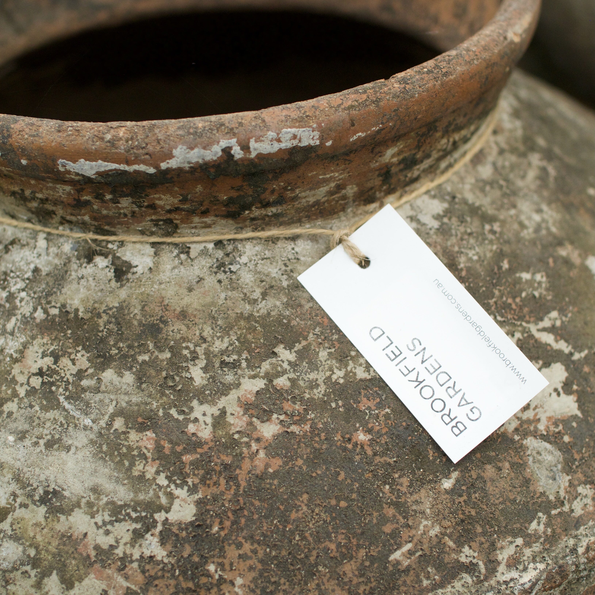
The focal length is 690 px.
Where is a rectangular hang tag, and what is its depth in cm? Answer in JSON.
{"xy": [425, 334], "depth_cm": 24.8}
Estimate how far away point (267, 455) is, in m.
0.230
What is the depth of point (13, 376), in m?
0.238
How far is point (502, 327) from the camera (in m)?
0.254
